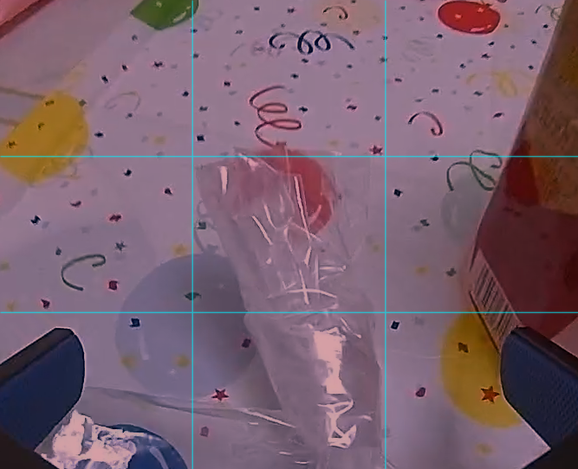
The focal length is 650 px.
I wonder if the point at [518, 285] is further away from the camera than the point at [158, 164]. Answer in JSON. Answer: {"value": false}
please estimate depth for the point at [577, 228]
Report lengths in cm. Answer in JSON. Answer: {"value_cm": 14.0}
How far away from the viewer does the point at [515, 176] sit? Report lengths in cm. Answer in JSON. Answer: {"value_cm": 16.2}
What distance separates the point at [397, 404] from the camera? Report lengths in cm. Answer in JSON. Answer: {"value_cm": 17.8}
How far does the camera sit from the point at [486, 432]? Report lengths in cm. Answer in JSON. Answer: {"value_cm": 17.1}
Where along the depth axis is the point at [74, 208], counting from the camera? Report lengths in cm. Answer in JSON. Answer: {"value_cm": 22.3}
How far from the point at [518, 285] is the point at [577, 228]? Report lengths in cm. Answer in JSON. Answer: {"value_cm": 2.9}
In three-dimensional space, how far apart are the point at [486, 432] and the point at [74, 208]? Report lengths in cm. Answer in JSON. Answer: {"value_cm": 15.5}
